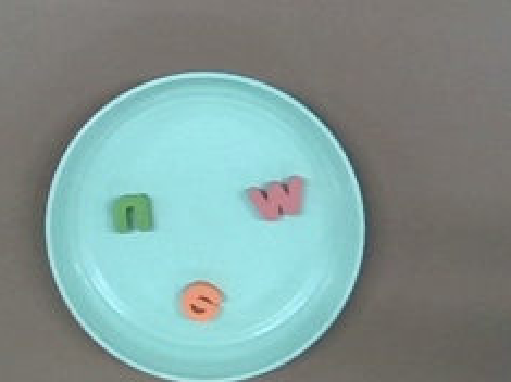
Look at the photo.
Q: What's the distance from my viewpoint to the blue plate? In cm, please.
A: 54.3 centimetres.
Q: Let's figure out how wide the blue plate is. In cm, please.
A: 19.9 centimetres.
